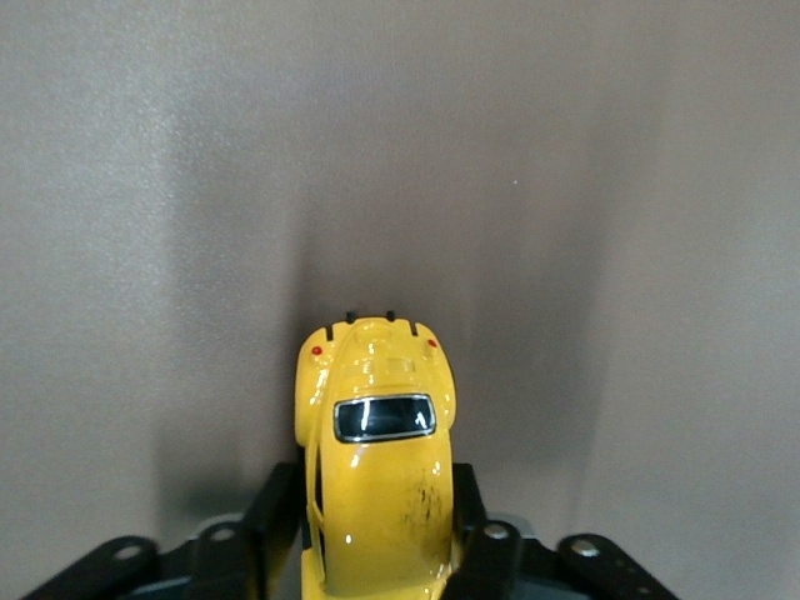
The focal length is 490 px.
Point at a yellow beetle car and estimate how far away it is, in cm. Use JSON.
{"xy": [376, 390], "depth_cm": 12.4}
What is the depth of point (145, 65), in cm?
12.2
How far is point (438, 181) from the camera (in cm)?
14.4
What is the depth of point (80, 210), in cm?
12.5
